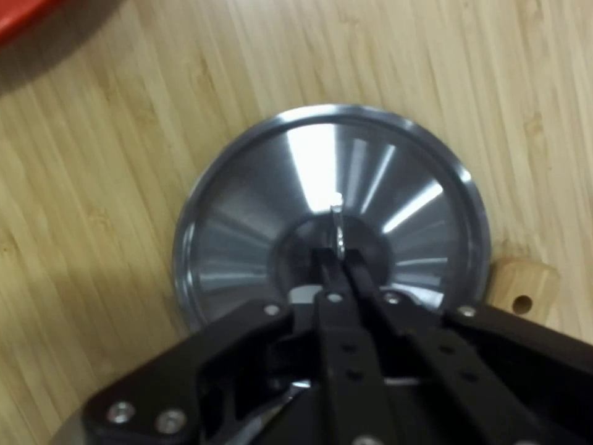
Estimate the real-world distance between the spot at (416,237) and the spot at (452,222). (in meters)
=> 0.014 meters
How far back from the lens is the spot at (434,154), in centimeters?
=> 17.1 centimeters
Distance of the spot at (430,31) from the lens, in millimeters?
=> 167 millimeters
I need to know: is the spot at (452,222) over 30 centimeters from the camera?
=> No
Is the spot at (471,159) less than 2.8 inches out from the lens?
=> No
